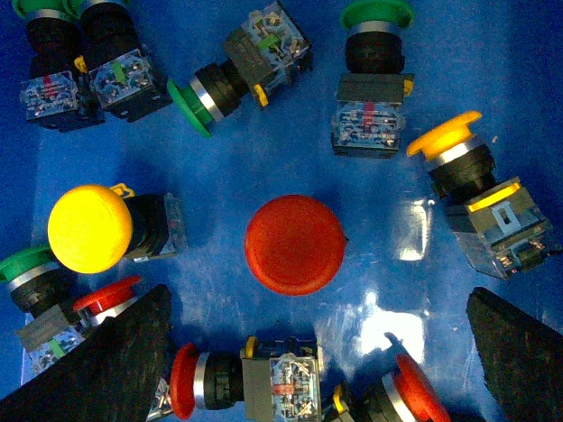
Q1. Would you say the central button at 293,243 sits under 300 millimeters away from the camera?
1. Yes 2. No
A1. 1. Yes

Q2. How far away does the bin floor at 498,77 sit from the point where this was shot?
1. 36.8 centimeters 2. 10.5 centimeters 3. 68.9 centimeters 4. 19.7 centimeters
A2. 4. 19.7 centimeters

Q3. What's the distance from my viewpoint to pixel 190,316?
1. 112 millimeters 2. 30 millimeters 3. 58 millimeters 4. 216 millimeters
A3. 4. 216 millimeters

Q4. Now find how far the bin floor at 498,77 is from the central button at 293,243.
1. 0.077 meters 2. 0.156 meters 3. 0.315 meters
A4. 2. 0.156 meters

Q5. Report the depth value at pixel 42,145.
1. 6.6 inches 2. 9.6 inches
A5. 2. 9.6 inches

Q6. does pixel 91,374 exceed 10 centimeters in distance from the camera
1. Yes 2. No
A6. 2. No

